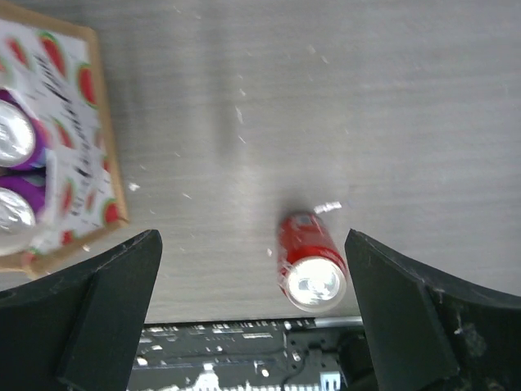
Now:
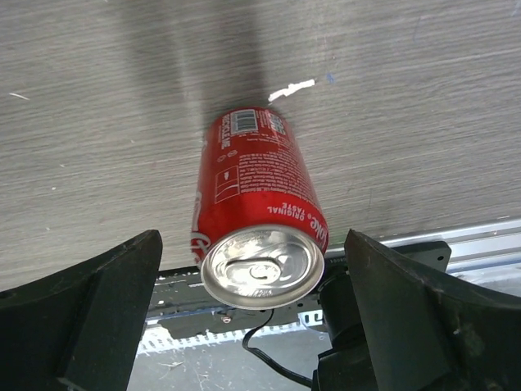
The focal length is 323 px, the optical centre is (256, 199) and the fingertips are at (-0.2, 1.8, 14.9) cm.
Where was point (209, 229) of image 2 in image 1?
[290, 260]
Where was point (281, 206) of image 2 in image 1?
[324, 250]
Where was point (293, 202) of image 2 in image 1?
[330, 251]
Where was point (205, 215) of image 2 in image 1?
[289, 255]
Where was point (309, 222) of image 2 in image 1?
[337, 261]
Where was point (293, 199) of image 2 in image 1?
[330, 250]
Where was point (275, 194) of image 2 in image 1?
[322, 246]
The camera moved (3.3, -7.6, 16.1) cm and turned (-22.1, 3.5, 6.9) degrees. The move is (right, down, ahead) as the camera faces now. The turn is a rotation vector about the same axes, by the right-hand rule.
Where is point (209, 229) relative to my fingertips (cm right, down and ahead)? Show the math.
Same point in image 1: (290, 260)
Lens distortion: small
Corrected for the turn = (290, 260) rotated by (22.1, -3.5, -6.9) degrees = (270, 131)
Parallax in y = 131 − 229 = -98 px
Pixels from centre = 131 − 199 = -68 px
Depth = (focal length × move down − pixels from centre × move ahead) ÷ parallax = (323 × (-7.6) − (-68) × 16.1) ÷ (-98) = (-2454.8 − (-1094.8)) ÷ (-98) = -1360 ÷ (-98) = 13.9 cm
Right of the camera = (x − centre x) × depth ÷ focal length = (209 − 256) × 13.9 ÷ 323 = -2.0 cm
Down from the camera = (y − centre y) × depth ÷ focal length = (229 − 199) × 13.9 ÷ 323 = 1.3 cm
Offset = (right, down, depth) − fingertips = (-2.0, 1.3, 13.9) − (-0.2, 1.8, 14.9) = (-1.8, -0.5, -1.0) cm
Between the fingers? maybe
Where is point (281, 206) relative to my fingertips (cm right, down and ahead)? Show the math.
Same point in image 1: (324, 250)
Lens distortion: small
Corrected for the turn = (324, 250) rotated by (22.1, -3.5, -6.9) degrees = (303, 117)
Parallax in y = 117 − 206 = -89 px
Pixels from centre = 117 − 199 = -82 px
Depth = (focal length × move down − pixels from centre × move ahead) ÷ parallax = (323 × (-7.6) − (-82) × 16.1) ÷ (-89) = (-2454.8 − (-1320.2)) ÷ (-89) = -1134.6 ÷ (-89) = 12.7 cm
Right of the camera = (x − centre x) × depth ÷ focal length = (281 − 256) × 12.7 ÷ 323 = 1.0 cm
Down from the camera = (y − centre y) × depth ÷ focal length = (206 − 199) × 12.7 ÷ 323 = 0.3 cm
Offset = (right, down, depth) − fingertips = (1.0, 0.3, 12.7) − (-0.2, 1.8, 14.9) = (1.2, -1.5, -2.2) cm
Between the fingers? no
